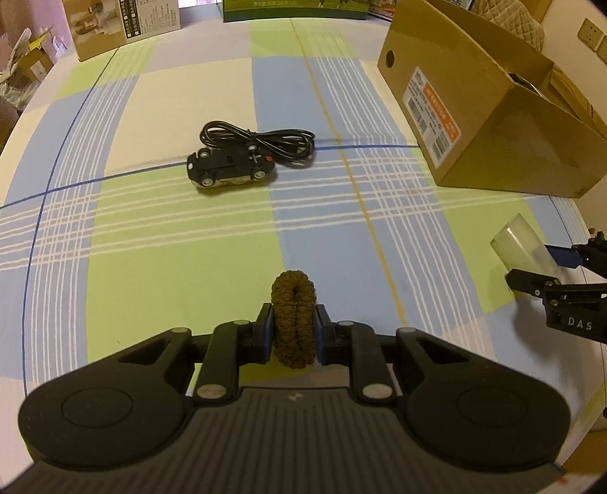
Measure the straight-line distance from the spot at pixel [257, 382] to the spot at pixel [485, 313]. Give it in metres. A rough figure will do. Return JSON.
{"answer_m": 0.18}

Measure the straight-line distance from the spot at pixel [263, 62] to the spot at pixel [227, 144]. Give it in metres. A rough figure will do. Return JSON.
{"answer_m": 0.17}

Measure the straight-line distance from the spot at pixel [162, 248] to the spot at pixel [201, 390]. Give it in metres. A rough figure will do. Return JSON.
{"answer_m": 0.15}

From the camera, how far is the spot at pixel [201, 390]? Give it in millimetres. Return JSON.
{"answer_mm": 60}

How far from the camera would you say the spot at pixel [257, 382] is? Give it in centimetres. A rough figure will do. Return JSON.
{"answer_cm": 15}

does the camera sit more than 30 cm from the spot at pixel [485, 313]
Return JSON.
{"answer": false}

